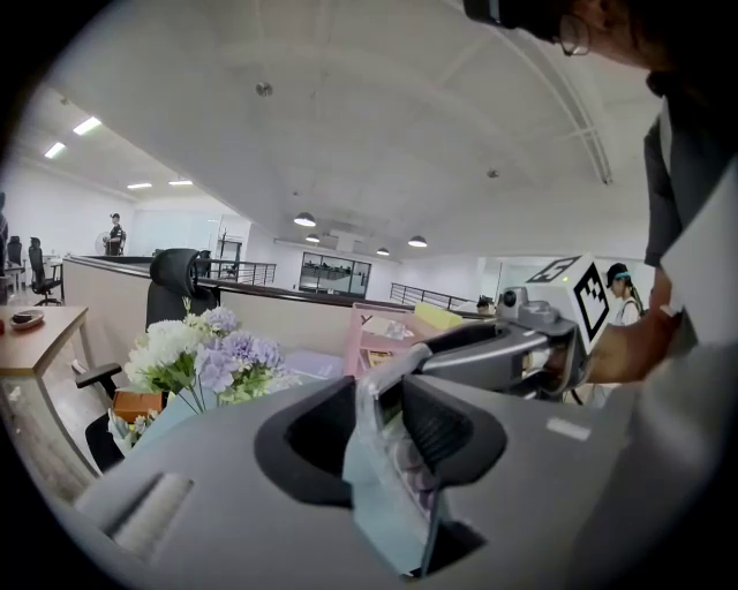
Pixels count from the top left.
I want to know how far the point at 512,226 is from the camera. Use feet. Leave out the unit. -> 10.4
How far are the point at 356,284 and the point at 263,165 from each other? Use feet. Leave out the unit. -> 17.5
Estimate the camera's range to the point at 356,284. Use feet. Leave out the unit. -> 24.1
In this image, which is closer: the point at 263,165 or the point at 449,195? -> point at 263,165
How far off is the point at 351,259 from the point at 512,226? Use feet. Leave out the unit. -> 19.2
